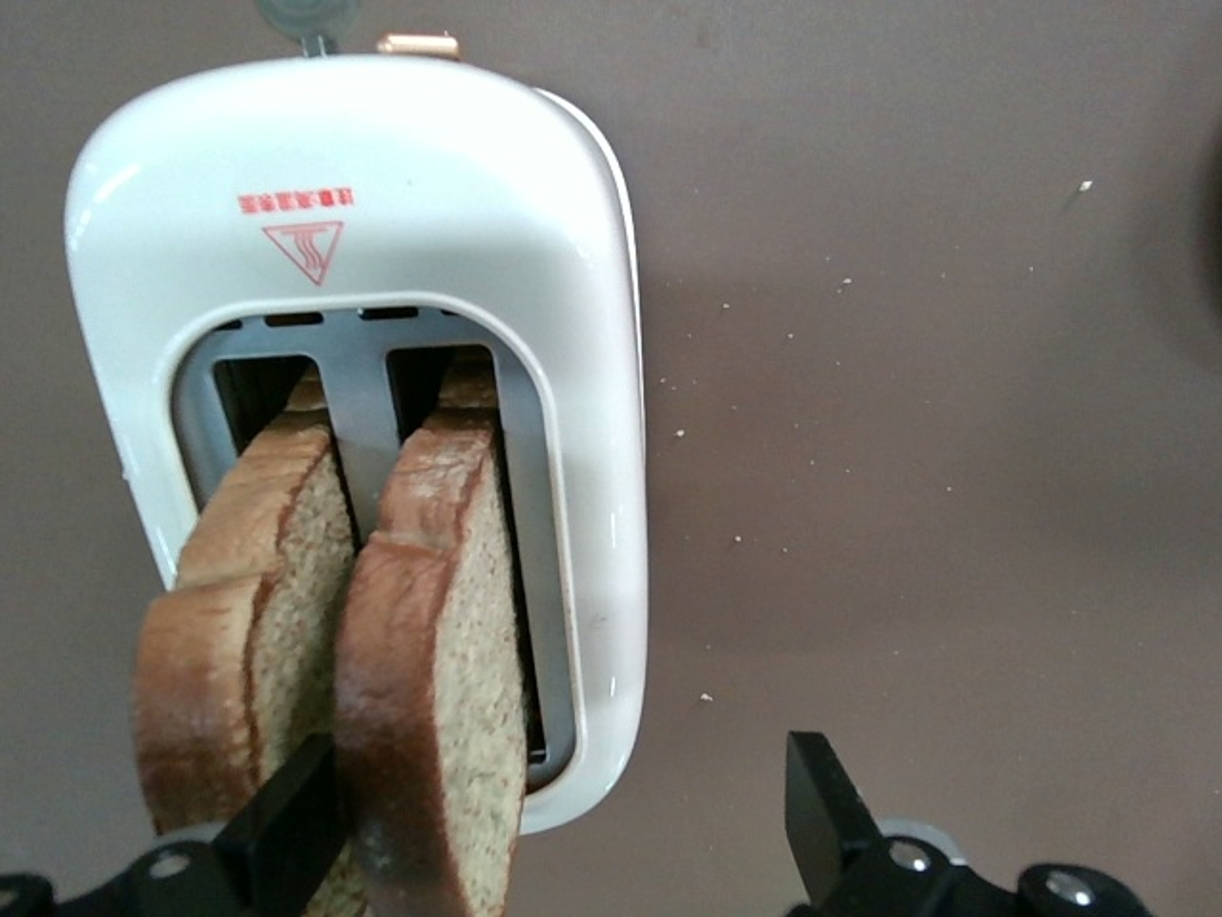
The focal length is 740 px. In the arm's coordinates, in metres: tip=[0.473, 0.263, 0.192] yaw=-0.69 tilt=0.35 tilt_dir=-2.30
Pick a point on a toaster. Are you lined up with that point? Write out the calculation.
Toaster: pixel (413, 249)
Spot straight below the gripper: (580, 645)
Error right in the picture ≈ -0.031 m
Error up in the picture ≈ 0.102 m
Picture right, in the arm's axes = (cos(yaw), sin(yaw)) = (cos(-0.69), sin(-0.69)) = (0.771, -0.637)
Picture up, in the arm's axes = (-sin(yaw), cos(yaw)) = (0.637, 0.771)
Move = error right * picture right + error up * picture up = -0.031 * (0.771, -0.637) + 0.102 * (0.637, 0.771) = (0.041, 0.098) m
New position = tip + move = (0.473, 0.263) + (0.041, 0.098) = (0.514, 0.361) m
Distance to move = sqrt(0.041^2 + 0.098^2) = 0.106 m
Lined up (within 0.02 m)? 0.106 >= 0.02, so no
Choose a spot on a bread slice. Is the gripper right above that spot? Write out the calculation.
Bread slice: pixel (445, 648)
Spot straight below the gripper: (580, 645)
Error right in the picture ≈ -0.022 m
Error up in the picture ≈ 0.036 m
Picture right, in the arm's axes = (cos(yaw), sin(yaw)) = (cos(-0.69), sin(-0.69)) = (0.771, -0.637)
Picture up, in the arm's axes = (-sin(yaw), cos(yaw)) = (0.637, 0.771)
Move = error right * picture right + error up * picture up = -0.022 * (0.771, -0.637) + 0.036 * (0.637, 0.771) = (0.006, 0.042) m
New position = tip + move = (0.473, 0.263) + (0.006, 0.042) = (0.479, 0.305) m
Distance to move = sqrt(0.006^2 + 0.042^2) = 0.042 m
Lined up (within 0.02 m)? 0.042 >= 0.02, so no
